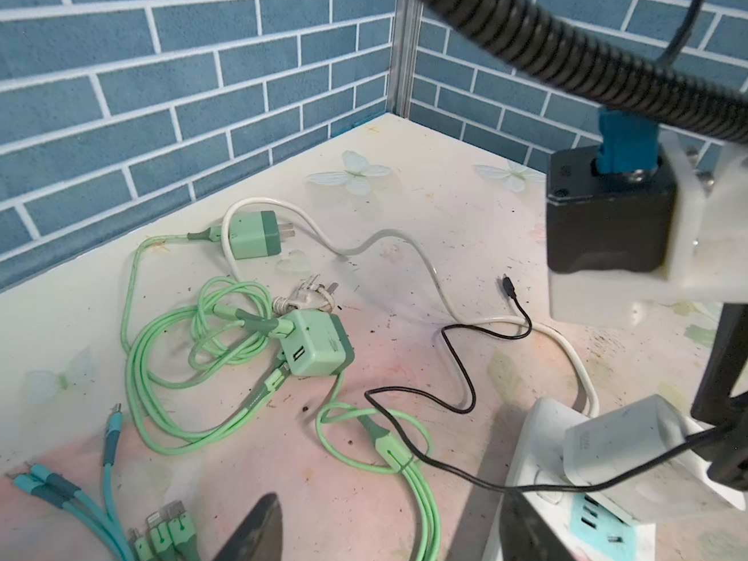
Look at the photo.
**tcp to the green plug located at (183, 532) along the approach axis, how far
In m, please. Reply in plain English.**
The remaining forward travel before the fingers are even with the green plug located at (183, 532) is 0.073m.

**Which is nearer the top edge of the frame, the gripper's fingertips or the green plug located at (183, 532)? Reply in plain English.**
The gripper's fingertips are nearer the top of the frame than the green plug located at (183, 532).

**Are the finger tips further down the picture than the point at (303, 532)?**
No.

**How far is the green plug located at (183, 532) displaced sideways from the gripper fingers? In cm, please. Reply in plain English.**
The left-right offset of the green plug located at (183, 532) with respect to the end effector is 11.1cm to the left.

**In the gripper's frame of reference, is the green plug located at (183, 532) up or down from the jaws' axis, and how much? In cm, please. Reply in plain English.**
For the arm to point straight at the green plug located at (183, 532), its up/down shift in the gripper's frame is 12.2cm down.

